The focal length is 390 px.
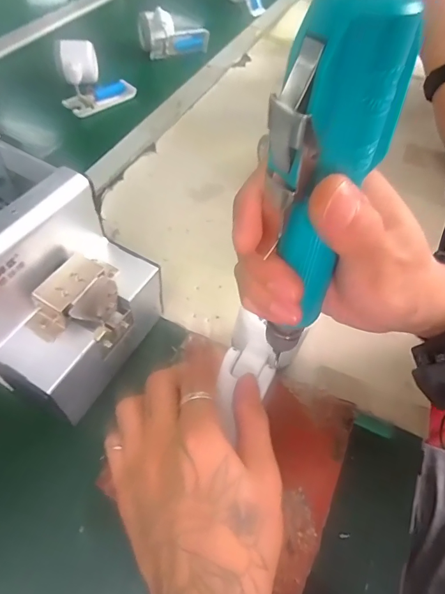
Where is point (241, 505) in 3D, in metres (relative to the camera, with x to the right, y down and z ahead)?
(0.010, 0.107, 0.210)

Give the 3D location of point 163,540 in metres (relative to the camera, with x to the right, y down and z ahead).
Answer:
(-0.030, 0.125, 0.212)

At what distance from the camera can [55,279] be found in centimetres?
27.4

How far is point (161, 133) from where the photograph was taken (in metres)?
0.55

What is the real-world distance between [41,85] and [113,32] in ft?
0.87

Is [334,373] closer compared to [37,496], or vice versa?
[37,496]

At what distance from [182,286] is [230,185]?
0.518 ft

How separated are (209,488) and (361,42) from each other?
7.96 inches

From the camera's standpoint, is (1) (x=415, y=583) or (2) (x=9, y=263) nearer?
(2) (x=9, y=263)

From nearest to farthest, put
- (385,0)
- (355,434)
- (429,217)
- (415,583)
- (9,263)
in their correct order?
1. (385,0)
2. (9,263)
3. (355,434)
4. (415,583)
5. (429,217)

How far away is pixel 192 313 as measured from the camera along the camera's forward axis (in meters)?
0.39

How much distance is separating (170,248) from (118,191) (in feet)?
0.34

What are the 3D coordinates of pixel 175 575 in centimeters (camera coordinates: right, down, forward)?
(-2.3, 13.7, 20.4)

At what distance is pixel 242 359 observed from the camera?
30.3cm

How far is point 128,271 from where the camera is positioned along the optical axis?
0.32m

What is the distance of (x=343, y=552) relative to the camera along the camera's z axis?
289 millimetres

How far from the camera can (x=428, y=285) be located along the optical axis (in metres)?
0.20

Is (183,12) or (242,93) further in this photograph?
(183,12)

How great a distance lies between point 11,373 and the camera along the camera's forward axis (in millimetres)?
261

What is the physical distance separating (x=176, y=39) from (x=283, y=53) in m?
0.19

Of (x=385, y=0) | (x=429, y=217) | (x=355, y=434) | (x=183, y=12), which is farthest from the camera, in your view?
(x=183, y=12)

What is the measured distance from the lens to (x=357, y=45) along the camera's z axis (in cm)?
11.3

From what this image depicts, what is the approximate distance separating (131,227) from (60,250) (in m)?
0.15
